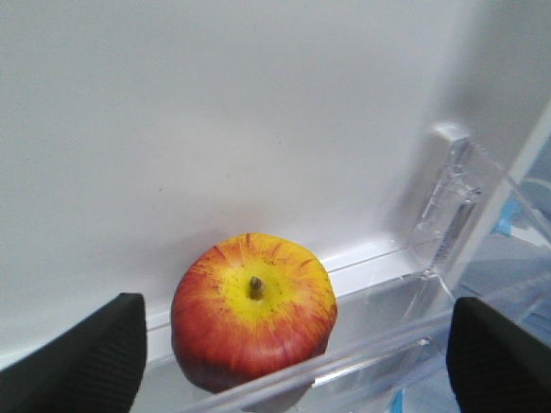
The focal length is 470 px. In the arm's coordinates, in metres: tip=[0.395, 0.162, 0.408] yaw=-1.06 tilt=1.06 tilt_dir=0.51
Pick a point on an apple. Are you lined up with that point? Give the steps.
Apple: at (252, 314)
Going straight down, the gripper lands at: (297, 392)
Gap right in the picture ≈ -0.017 m
Gap up in the picture ≈ 0.027 m
Picture right, in the arm's axes = (cos(yaw), sin(yaw)) = (cos(-1.06), sin(-1.06)) = (0.489, -0.872)
Picture up, in the arm's axes = (-sin(yaw), cos(yaw)) = (0.872, 0.489)
Move = gap right × picture right + gap up × picture up = -0.017 × (0.489, -0.872) + 0.027 × (0.872, 0.489) = (0.015, 0.028) m
Goal = tip + move = (0.395, 0.162) + (0.015, 0.028) = (0.410, 0.190) m
Distance to move = √(0.015² + 0.028²) = 0.032 m
Lined up (within 0.02 m)? 0.032 ≥ 0.02, so no
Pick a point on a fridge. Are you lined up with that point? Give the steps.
Fridge: at (419, 141)
Going straight down, the gripper lands at: (297, 392)
Gap right in the picture ≈ 0.058 m
Gap up in the picture ≈ 0.119 m
Picture right, in the arm's axes = (cos(yaw), sin(yaw)) = (cos(-1.06), sin(-1.06)) = (0.489, -0.872)
Picture up, in the arm's axes = (-sin(yaw), cos(yaw)) = (0.872, 0.489)
Move = gap right × picture right + gap up × picture up = 0.058 × (0.489, -0.872) + 0.119 × (0.872, 0.489) = (0.132, 0.008) m
Goal = tip + move = (0.395, 0.162) + (0.132, 0.008) = (0.527, 0.170) m
Distance to move = √(0.132² + 0.008²) = 0.132 m
Lined up (within 0.02 m)? 0.132 ≥ 0.02, so no
